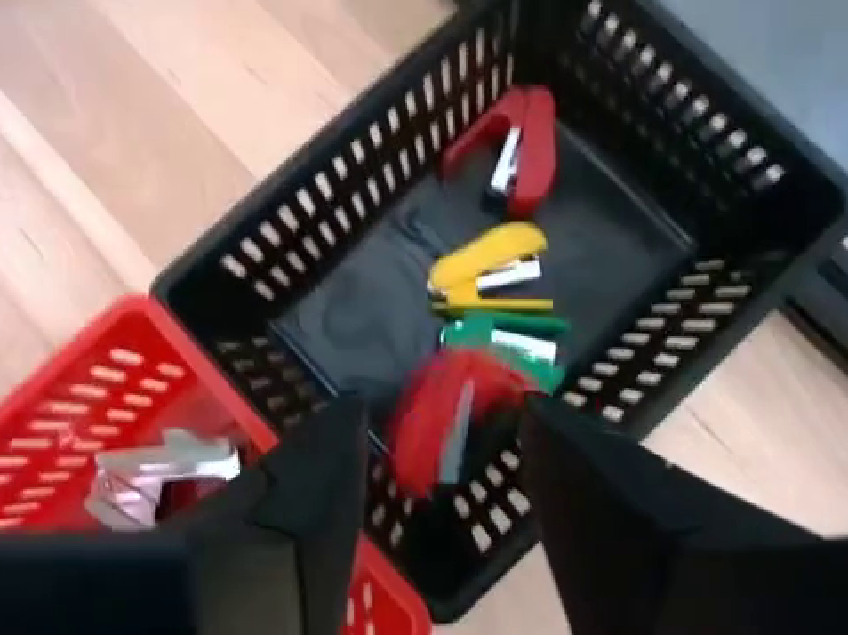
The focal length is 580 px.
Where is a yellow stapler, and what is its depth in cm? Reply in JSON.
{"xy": [493, 264], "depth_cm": 18.6}
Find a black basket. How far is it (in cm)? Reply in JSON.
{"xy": [699, 207], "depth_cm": 18.6}
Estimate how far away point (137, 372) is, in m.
0.169
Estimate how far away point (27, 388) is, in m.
0.145
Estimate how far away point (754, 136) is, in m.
0.154
